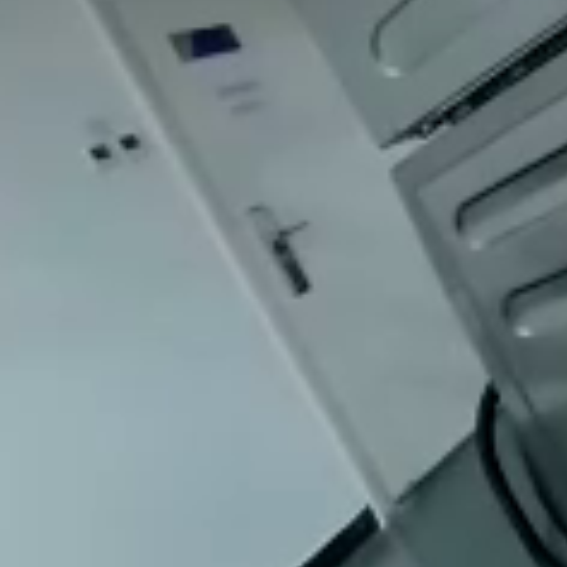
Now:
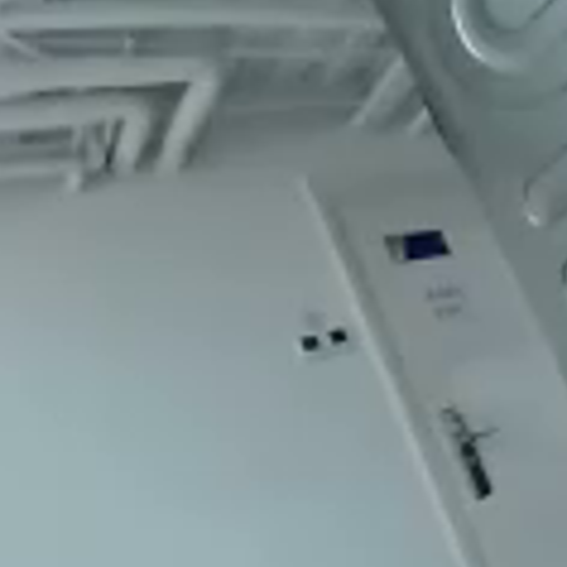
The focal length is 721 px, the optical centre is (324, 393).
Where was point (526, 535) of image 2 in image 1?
[350, 325]
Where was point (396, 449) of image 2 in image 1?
[205, 255]
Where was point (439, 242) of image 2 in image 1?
[228, 36]
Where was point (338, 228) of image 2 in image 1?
[117, 28]
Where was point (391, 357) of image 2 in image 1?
[190, 160]
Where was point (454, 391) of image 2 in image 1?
[260, 189]
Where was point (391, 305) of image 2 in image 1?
[184, 106]
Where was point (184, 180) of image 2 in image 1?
out of view
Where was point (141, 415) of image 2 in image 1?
out of view
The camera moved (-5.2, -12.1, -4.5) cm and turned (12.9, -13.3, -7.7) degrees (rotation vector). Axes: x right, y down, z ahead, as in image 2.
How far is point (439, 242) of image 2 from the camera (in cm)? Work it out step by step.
Same point in image 1: (228, 36)
Lens distortion: too large to triangulate
Depth by eye ≈ 276.3 cm
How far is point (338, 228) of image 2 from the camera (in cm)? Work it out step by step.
Same point in image 1: (117, 28)
Lens distortion: too large to triangulate
Depth by eye ≈ 256.4 cm
